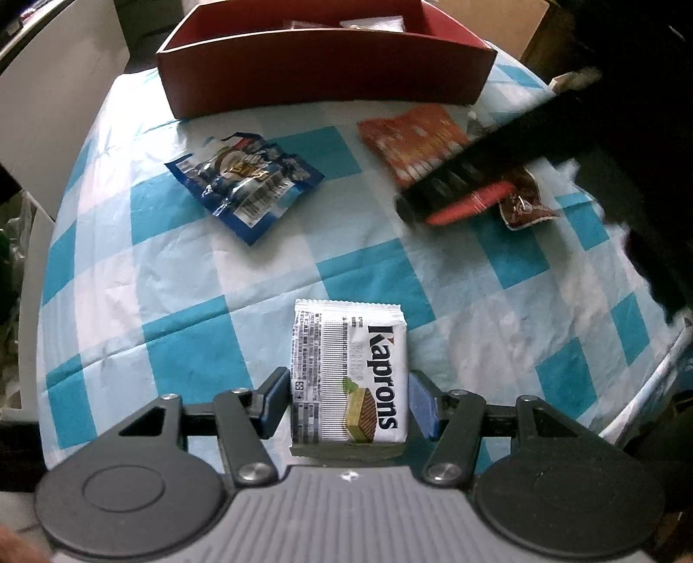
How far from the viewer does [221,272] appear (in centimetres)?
17.8

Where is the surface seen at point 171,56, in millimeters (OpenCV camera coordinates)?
(-129, -180, 157)

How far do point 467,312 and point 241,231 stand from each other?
0.144 m

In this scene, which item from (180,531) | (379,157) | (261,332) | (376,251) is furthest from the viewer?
(379,157)

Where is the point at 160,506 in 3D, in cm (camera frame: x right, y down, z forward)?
(-3.5, 3.8, 4.3)

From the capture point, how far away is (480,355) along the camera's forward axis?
0.187 meters

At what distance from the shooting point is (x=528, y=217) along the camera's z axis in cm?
20.4

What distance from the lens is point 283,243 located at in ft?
0.616

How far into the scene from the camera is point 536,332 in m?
0.192

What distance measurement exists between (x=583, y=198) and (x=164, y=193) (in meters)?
0.365

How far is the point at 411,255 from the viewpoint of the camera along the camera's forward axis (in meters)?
0.195

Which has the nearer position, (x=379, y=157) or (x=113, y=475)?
(x=113, y=475)

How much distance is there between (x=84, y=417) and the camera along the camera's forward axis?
0.143 metres

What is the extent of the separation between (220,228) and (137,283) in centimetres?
6.4

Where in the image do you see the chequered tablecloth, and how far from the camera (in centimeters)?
(173, 282), 17.3 centimeters

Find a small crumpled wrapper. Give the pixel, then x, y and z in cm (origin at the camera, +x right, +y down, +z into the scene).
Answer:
(524, 199), at (13.4, -7.8, 21.1)

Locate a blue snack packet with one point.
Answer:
[245, 182]

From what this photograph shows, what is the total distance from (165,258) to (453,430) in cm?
18.3

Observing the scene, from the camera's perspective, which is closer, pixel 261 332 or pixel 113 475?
pixel 113 475

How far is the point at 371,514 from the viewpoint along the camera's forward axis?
0.049 metres
